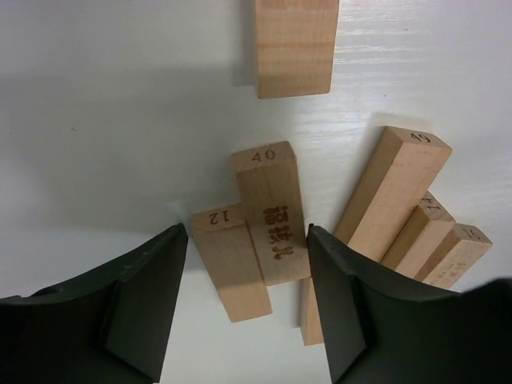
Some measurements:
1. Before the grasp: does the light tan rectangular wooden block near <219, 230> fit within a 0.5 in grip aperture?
No.
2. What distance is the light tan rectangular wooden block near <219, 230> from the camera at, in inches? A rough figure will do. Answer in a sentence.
From the lens, the light tan rectangular wooden block near <219, 230> is about 5 in away.
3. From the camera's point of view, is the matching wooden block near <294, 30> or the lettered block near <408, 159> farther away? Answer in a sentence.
Seen from the camera, of the lettered block near <408, 159> and the matching wooden block near <294, 30> the further one is the lettered block.
